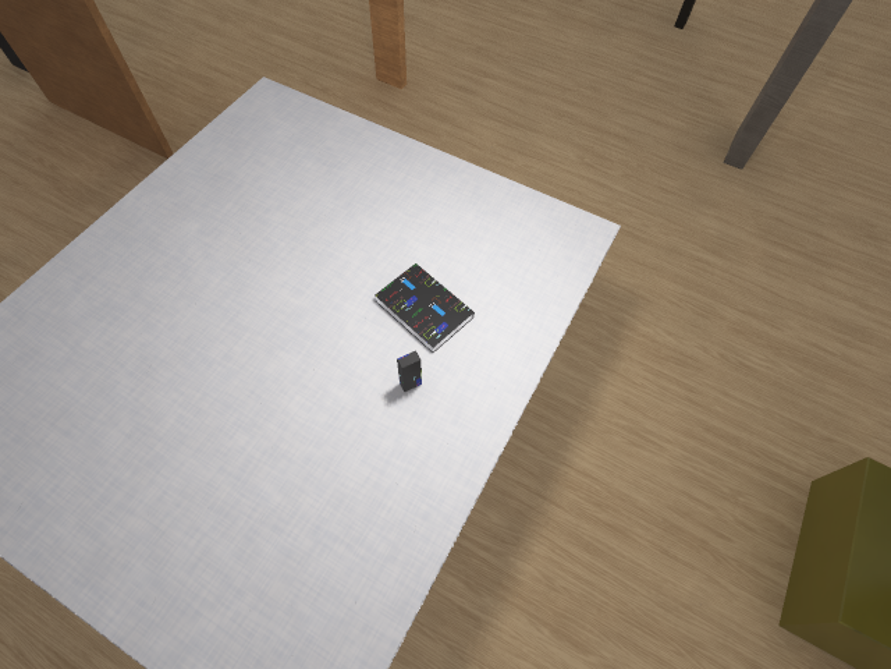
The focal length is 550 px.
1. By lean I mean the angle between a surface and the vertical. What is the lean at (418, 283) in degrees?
90°
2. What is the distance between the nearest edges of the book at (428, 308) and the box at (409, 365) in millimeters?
58 millimeters
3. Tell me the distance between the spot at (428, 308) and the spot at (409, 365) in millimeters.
188 millimeters
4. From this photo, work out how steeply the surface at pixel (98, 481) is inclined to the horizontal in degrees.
0°
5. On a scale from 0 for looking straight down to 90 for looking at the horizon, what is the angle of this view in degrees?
30°
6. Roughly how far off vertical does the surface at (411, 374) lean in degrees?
0°
